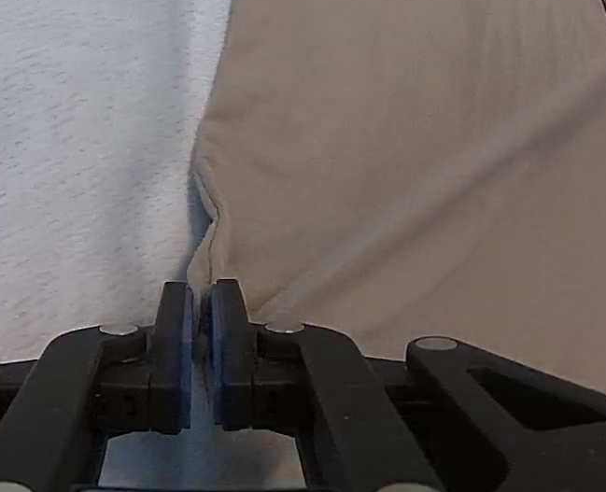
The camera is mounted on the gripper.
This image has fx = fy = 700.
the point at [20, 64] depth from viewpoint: 7 inches
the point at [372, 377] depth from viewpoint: 4 inches
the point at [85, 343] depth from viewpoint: 4 inches
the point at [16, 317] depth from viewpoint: 6 inches
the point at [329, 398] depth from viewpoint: 3 inches
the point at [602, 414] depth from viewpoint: 3 inches
